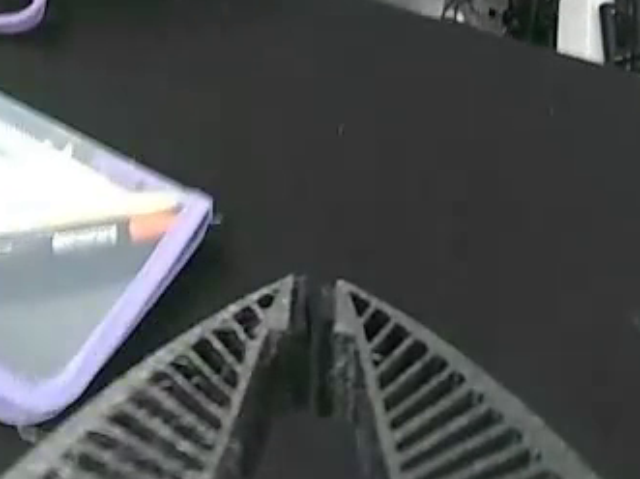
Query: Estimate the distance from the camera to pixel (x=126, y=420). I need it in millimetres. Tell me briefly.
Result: Depth: 103 mm.
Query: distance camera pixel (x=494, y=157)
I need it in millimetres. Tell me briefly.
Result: The camera is 485 mm from pixel (x=494, y=157).
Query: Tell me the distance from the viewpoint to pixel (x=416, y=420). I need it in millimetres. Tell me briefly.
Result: Somewhere near 102 mm.
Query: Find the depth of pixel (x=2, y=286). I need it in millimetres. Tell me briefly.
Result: 416 mm.
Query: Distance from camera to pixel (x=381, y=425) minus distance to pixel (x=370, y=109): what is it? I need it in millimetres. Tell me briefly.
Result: That's about -392 mm.
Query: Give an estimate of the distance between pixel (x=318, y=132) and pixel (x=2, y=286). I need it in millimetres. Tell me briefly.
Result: About 178 mm, straight-line.
